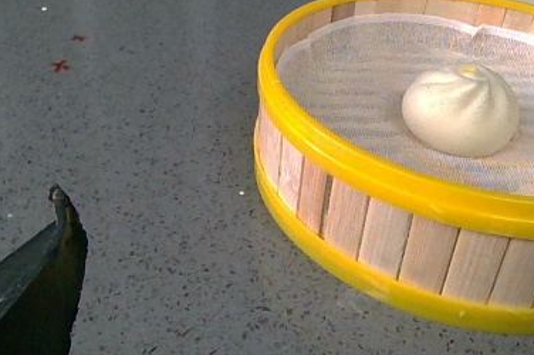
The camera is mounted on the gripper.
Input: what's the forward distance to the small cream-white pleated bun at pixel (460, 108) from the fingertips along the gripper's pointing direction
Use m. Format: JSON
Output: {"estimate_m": 0.164}
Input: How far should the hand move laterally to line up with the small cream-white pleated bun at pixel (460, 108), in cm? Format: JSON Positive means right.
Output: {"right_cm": 8.7}
